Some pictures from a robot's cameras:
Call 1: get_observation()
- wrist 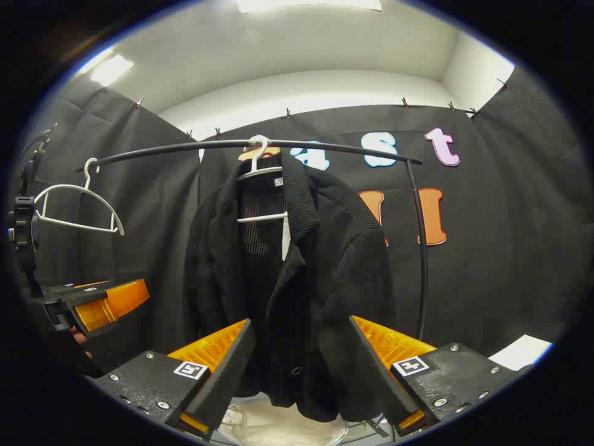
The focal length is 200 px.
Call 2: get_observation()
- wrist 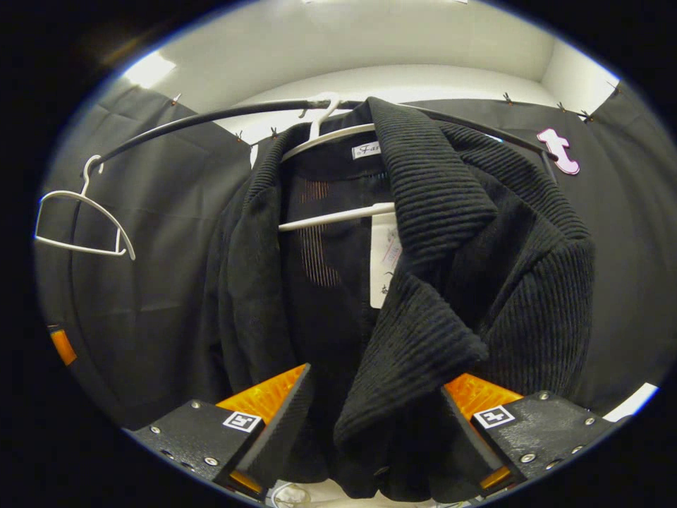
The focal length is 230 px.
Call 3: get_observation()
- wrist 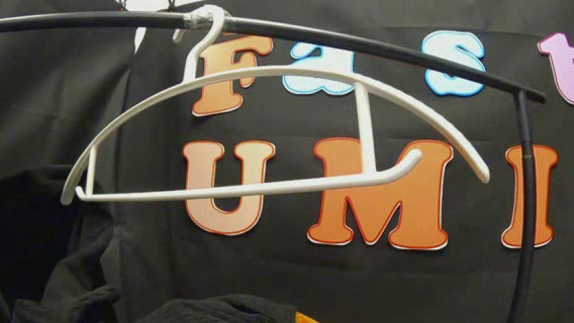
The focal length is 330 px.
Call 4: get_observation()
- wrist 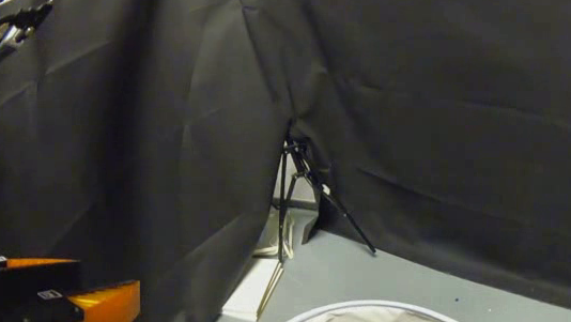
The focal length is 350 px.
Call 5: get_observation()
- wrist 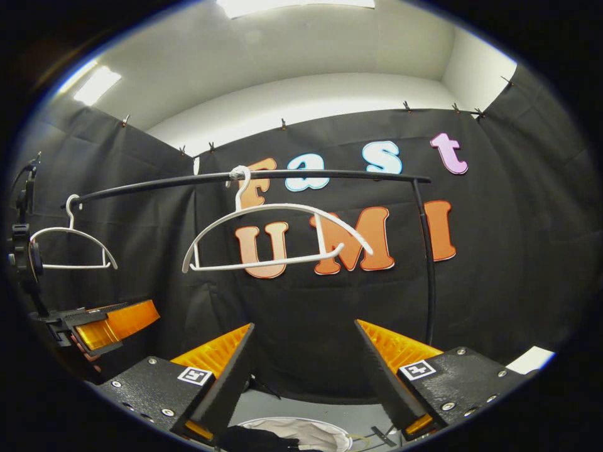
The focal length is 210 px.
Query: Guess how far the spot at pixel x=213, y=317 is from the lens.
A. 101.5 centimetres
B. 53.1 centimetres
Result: A
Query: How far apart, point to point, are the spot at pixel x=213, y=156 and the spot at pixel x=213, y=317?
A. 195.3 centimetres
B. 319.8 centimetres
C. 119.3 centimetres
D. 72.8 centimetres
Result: C
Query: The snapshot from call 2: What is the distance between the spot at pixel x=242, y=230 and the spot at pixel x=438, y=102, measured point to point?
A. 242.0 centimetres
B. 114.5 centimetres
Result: B
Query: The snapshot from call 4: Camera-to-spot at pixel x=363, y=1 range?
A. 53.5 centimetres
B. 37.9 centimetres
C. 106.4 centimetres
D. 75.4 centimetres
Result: D
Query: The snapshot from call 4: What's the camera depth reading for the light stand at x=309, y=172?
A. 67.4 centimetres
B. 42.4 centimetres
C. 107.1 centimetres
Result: C
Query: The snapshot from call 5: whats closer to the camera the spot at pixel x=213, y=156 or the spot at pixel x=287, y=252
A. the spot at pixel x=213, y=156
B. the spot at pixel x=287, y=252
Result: B
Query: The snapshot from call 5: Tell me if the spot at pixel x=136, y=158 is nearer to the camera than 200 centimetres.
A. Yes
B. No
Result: A
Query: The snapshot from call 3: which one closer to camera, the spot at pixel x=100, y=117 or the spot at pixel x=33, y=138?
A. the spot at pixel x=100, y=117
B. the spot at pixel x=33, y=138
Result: B
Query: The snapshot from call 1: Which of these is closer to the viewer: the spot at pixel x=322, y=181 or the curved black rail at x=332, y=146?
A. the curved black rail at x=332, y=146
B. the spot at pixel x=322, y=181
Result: B
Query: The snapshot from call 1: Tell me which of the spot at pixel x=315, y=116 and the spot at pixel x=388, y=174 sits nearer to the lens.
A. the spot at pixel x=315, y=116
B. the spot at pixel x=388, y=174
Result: B
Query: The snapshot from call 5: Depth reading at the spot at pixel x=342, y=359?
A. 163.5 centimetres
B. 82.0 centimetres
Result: B
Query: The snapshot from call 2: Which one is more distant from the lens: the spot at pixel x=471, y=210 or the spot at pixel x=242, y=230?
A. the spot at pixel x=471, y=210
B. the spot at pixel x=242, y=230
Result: B
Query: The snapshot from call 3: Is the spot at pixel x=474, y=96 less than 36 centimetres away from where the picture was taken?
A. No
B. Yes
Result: A
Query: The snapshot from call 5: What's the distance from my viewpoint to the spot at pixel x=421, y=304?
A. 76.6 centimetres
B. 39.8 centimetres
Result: A
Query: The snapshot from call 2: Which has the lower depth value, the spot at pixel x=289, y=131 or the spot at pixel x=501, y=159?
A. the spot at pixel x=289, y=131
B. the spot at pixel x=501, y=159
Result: B
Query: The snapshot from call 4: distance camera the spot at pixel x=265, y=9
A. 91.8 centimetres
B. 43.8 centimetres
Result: A
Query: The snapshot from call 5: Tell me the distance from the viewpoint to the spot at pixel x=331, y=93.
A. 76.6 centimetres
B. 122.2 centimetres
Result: B
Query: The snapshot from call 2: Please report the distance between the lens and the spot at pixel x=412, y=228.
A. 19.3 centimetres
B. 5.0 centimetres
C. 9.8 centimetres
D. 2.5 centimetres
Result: C
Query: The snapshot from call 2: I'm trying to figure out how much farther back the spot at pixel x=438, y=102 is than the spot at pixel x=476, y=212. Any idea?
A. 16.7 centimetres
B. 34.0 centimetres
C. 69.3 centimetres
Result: C
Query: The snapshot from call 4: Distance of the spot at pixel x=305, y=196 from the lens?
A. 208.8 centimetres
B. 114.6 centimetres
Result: B
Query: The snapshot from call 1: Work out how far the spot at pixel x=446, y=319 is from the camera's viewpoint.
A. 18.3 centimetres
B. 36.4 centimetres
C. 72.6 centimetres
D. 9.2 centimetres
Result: C
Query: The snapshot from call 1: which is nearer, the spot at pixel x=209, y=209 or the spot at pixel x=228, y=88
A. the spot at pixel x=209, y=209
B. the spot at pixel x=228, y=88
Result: A
